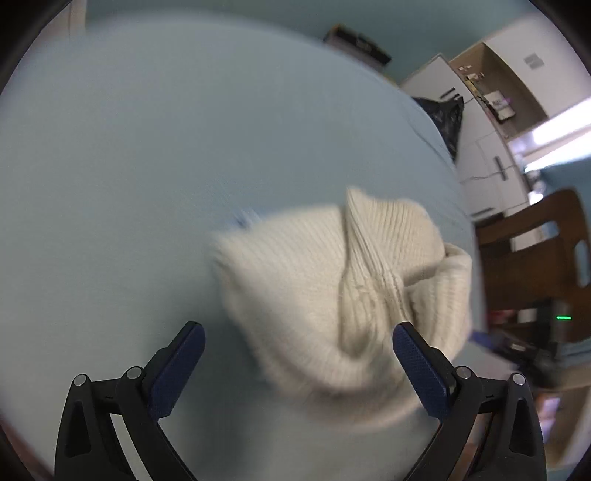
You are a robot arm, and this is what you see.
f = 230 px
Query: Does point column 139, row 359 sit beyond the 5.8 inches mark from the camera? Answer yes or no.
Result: yes
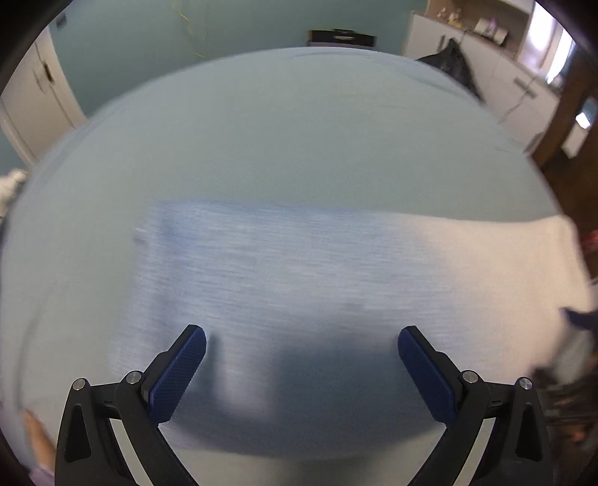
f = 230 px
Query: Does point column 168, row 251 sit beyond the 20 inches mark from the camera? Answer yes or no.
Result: no
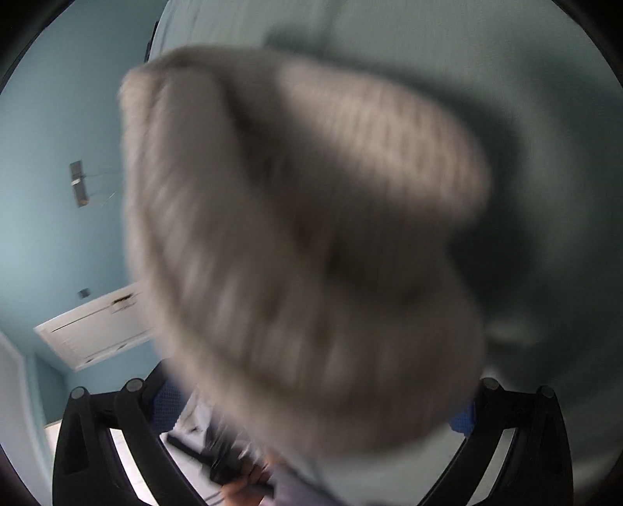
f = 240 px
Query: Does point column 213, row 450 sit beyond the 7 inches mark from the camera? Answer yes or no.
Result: yes
